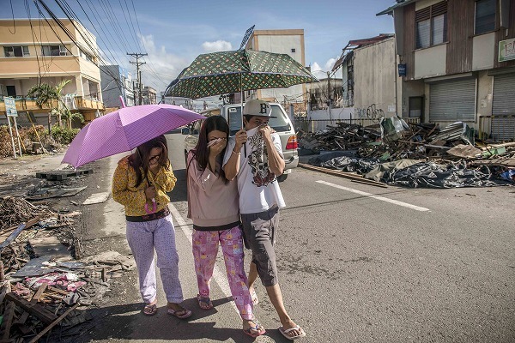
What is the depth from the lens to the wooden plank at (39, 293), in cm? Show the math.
Edge pixels: (45, 282), (33, 304)
Physical span across the view ~ 23.7 cm
Span in pixels = sqrt((45 - 33)**2 + (304 - 282)**2) = 25 px
Focal length ~ 340 px
Depth = focal length * physical span / span in pixels = 340 * 23.7 / 25 = 322.3 cm
